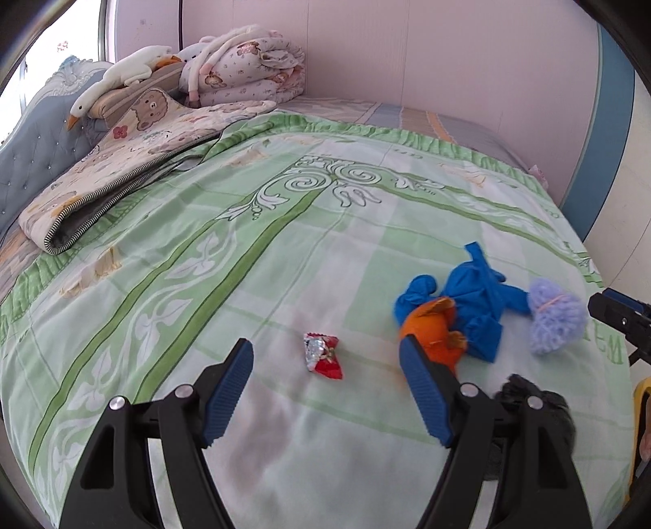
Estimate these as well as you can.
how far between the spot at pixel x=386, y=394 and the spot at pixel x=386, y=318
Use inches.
2.5 in
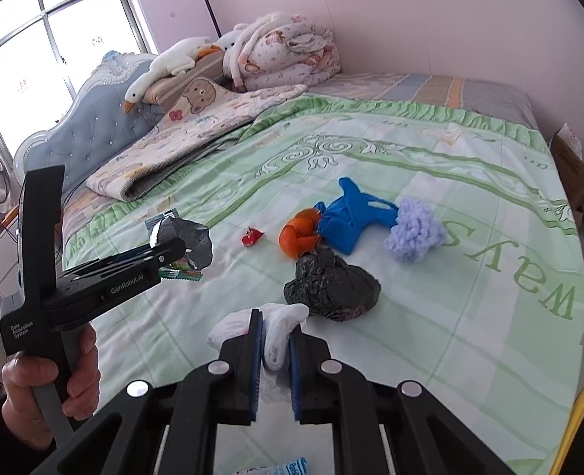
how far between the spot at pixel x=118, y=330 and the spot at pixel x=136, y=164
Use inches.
31.8 in
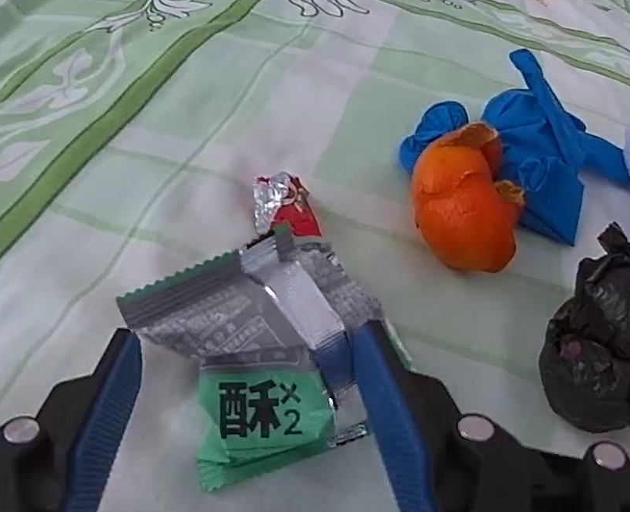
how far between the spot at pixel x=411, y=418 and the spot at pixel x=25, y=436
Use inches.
2.8 in
